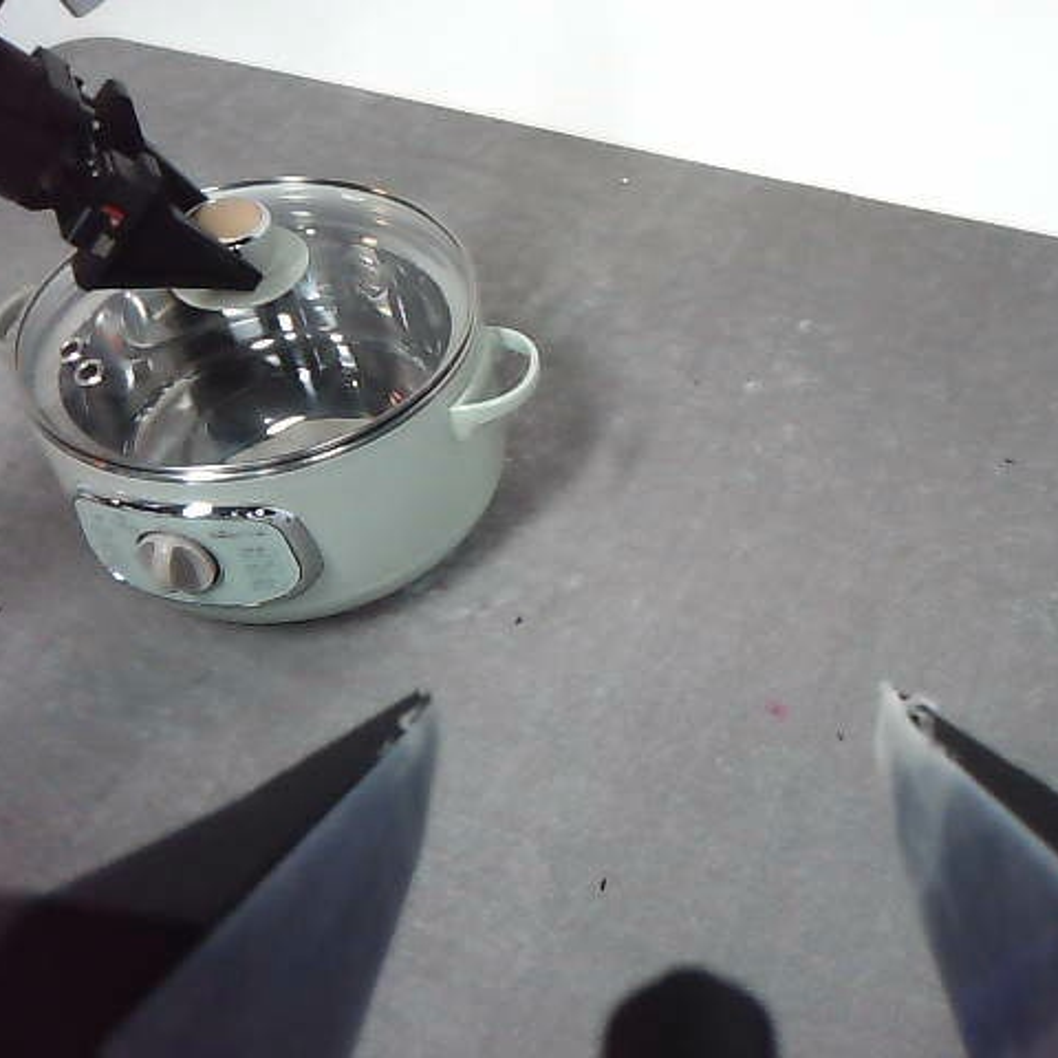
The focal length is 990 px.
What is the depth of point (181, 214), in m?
0.474
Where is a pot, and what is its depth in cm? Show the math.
Pixel: (397, 532)
Edges: (76, 509), (477, 295)
Size in the image = √((477 − 76)² + (509 − 295)²) = 455 px
Real size ≈ 22.6 cm
Distance from the camera = focal length × real size / size in the image = 990 × 22.6 / 455 = 49.2 cm
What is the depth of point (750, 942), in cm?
46.1
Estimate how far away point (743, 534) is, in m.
0.618
